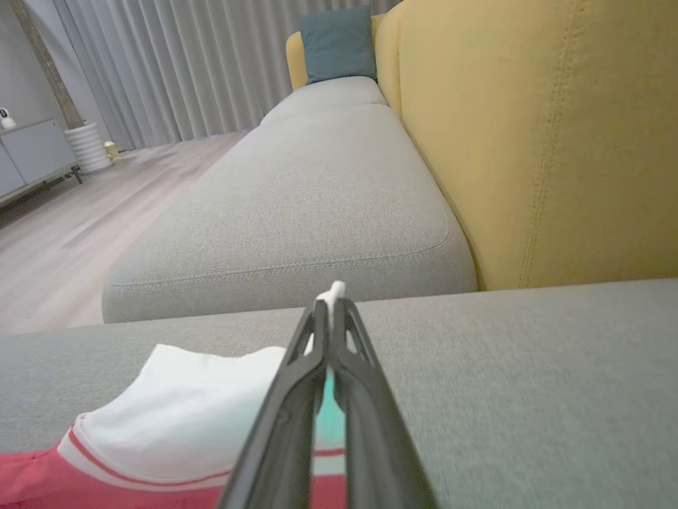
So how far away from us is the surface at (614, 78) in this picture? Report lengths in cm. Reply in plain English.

It's about 29.2 centimetres away.

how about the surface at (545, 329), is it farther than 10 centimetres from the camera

yes

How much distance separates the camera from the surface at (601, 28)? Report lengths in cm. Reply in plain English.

Close to 28.2 centimetres.

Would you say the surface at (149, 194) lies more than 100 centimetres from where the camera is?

yes

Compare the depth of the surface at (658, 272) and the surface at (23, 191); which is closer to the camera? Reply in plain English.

The surface at (658, 272) is closer.

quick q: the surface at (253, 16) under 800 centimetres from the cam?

yes

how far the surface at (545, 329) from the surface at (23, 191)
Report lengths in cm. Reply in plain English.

~296.9 centimetres

